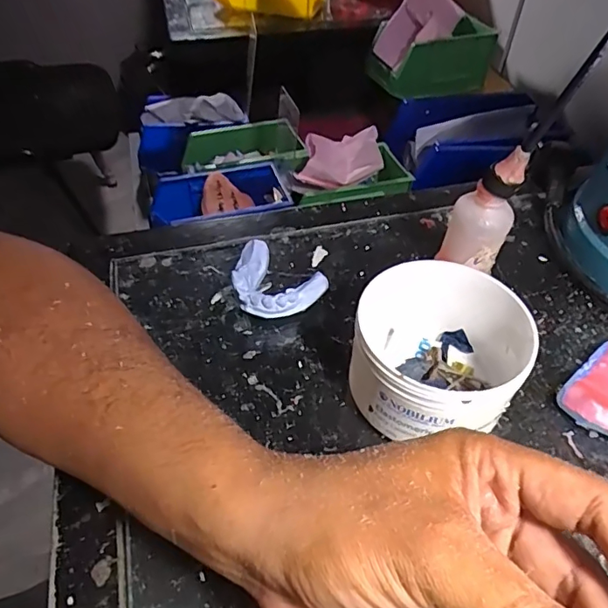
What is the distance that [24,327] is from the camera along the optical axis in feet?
0.791

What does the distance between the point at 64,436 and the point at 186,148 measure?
584 mm

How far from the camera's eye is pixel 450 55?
0.711m

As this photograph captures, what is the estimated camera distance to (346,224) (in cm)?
41.5

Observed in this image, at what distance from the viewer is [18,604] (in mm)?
442

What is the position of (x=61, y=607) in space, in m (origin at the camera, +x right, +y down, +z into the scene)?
(-0.107, 0.134, 0.225)

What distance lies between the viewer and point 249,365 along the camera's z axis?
1.040ft

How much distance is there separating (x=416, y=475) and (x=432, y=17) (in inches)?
27.28

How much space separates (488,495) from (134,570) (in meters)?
0.165

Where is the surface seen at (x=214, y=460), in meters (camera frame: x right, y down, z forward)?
(-0.033, 0.058, 0.188)

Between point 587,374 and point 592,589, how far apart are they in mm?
171

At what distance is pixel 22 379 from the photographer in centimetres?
23.3

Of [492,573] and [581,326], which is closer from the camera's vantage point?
[492,573]

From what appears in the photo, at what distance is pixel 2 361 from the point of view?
237 mm

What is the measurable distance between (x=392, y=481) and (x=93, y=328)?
0.518 ft

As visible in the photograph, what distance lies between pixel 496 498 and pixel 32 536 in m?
1.119

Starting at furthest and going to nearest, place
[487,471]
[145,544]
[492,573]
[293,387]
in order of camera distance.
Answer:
[293,387], [145,544], [487,471], [492,573]

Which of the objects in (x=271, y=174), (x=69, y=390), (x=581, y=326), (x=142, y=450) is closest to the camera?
(x=142, y=450)

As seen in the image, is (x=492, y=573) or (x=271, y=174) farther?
(x=271, y=174)

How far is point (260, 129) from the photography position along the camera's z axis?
2.360ft

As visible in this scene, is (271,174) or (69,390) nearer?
(69,390)

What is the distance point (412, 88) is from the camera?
29.19 inches

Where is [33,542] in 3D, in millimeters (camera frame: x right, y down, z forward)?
(-542, 477, 1016)
